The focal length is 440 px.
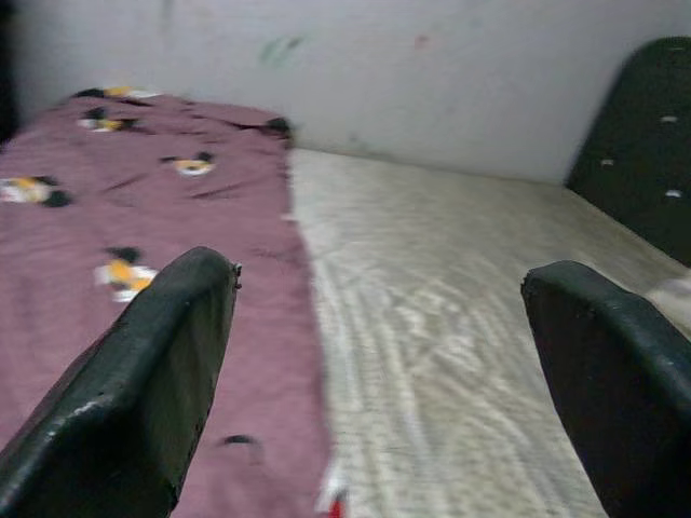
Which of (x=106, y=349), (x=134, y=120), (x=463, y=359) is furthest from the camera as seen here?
(x=134, y=120)

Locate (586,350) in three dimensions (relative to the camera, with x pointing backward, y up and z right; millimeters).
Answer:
(-77, -17, 43)

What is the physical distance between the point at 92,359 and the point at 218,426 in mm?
469

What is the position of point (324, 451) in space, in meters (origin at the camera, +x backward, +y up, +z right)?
(-0.481, -0.214, -0.020)

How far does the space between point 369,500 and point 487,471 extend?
15.7 cm

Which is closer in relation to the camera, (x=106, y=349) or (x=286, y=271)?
(x=106, y=349)

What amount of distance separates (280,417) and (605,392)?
474 millimetres

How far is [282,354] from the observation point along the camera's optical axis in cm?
58.7

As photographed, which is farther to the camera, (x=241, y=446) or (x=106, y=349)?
(x=241, y=446)

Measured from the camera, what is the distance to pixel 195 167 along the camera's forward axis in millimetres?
1036

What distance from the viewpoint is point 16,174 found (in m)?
0.85

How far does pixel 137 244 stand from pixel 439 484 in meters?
0.59

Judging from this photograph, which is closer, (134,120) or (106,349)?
(106,349)

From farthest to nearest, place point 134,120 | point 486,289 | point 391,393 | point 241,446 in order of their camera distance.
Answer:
1. point 134,120
2. point 486,289
3. point 391,393
4. point 241,446

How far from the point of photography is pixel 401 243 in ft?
3.29

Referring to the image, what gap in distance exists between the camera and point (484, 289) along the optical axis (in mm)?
902

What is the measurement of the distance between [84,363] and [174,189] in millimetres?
946

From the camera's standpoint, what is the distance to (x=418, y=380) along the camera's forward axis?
0.64 meters

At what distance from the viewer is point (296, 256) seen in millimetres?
820

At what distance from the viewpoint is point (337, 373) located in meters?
0.62

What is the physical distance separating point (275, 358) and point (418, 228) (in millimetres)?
616

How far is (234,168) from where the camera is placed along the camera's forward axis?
1.07 m

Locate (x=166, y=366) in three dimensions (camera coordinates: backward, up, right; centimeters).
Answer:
(-6.4, -1.6, -2.6)
